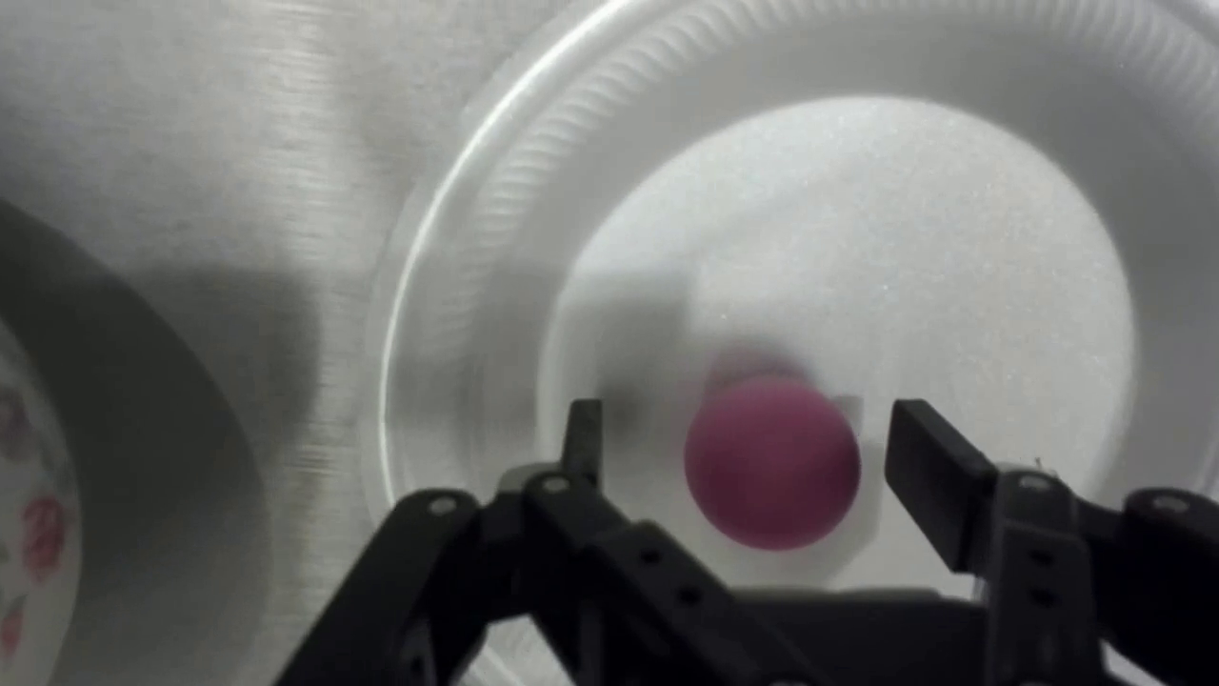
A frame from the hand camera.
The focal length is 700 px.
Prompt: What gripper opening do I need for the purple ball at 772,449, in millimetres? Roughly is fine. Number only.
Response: 40

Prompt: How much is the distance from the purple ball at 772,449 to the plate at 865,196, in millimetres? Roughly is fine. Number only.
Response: 65

